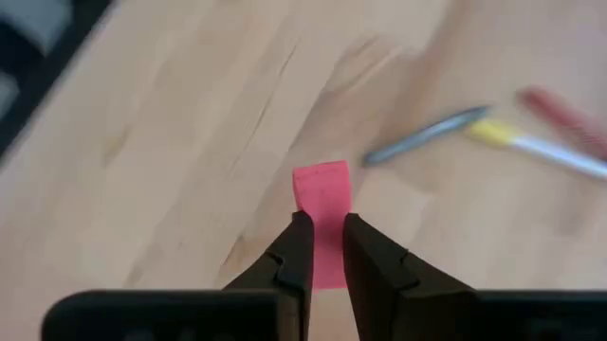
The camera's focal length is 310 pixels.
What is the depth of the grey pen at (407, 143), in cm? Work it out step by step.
Physical size ≈ 9.1 cm
Edge pixels: (364, 163), (488, 107)
Size in the image = √((488 − 364)² + (163 − 107)²) = 136 px
Distance from the camera = focal length × physical size ÷ size in the image = 310 × 9.1 ÷ 136 = 20.7 cm
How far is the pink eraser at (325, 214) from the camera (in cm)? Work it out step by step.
Physical size ≈ 4.5 cm
Edge pixels: (319, 164), (334, 287)
Size in the image = √((334 − 319)² + (287 − 164)²) = 124 px
Distance from the camera = focal length × physical size ÷ size in the image = 310 × 4.5 ÷ 124 = 11.2 cm
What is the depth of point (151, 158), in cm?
18.8
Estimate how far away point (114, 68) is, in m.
0.195
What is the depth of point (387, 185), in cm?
19.1
